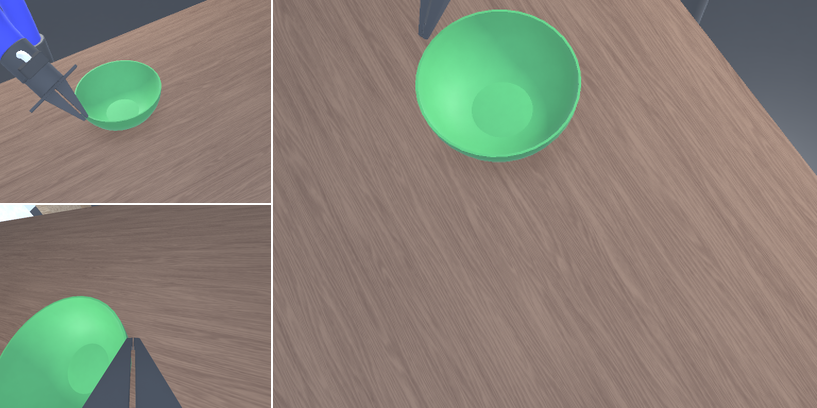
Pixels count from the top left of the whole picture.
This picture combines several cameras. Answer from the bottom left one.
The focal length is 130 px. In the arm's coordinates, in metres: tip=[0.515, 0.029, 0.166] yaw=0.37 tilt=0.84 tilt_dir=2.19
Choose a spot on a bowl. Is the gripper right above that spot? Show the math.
Bowl: at (60, 354)
Going straight down, the gripper lands at: (146, 351)
Error right in the picture ≈ -0.164 m
Error up in the picture ≈ -0.003 m
Picture right, in the arm's axes = (cos(yaw), sin(yaw)) = (cos(0.37), sin(0.37)) = (0.932, 0.362)
Picture up, in the arm's axes = (-sin(yaw), cos(yaw)) = (-0.362, 0.932)
Move = error right × picture right + error up × picture up = -0.164 × (0.932, 0.362) + (-0.003) × (-0.362, 0.932) = (-0.152, -0.062) m
Goal = tip + move = (0.515, 0.029) + (-0.152, -0.062) = (0.363, -0.033) m
Distance to move = √((-0.152)² + (-0.062)²) = 0.164 m
Lined up (within 0.02 m)? 0.164 ≥ 0.02, so no
